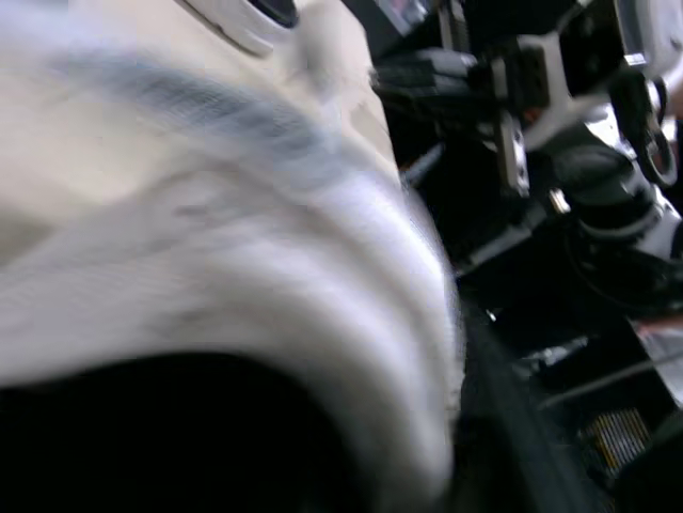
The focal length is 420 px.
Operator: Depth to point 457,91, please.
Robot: 8.6in.
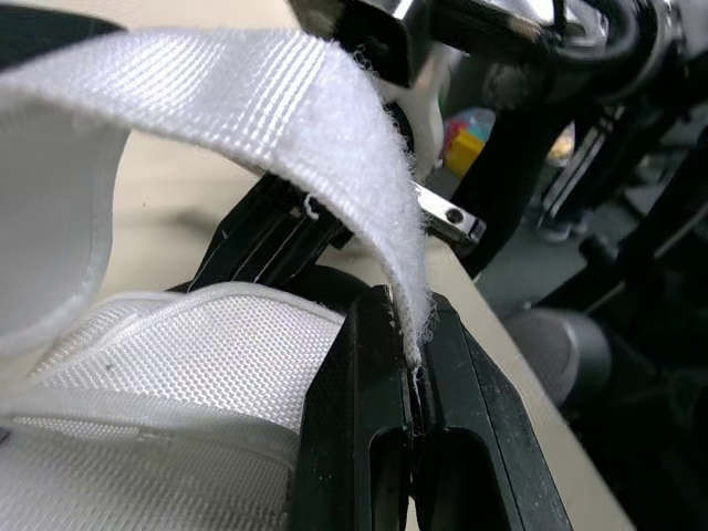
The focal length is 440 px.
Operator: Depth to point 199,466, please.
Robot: 3.3in.
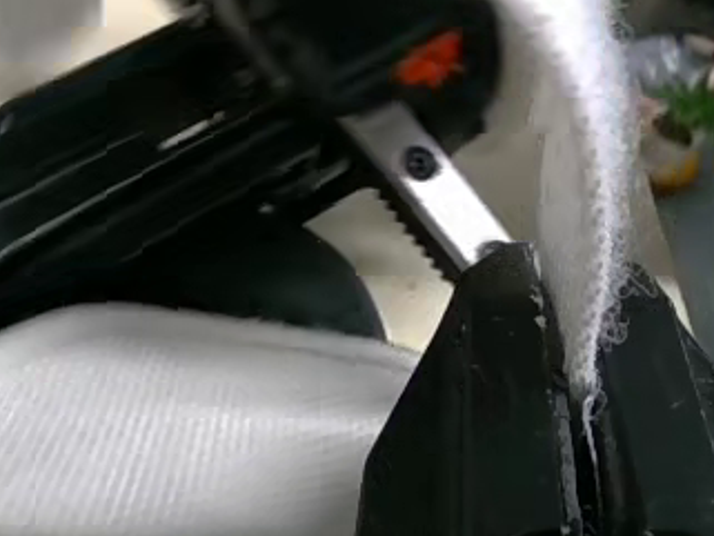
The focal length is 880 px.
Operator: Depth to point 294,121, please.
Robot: 5.3in.
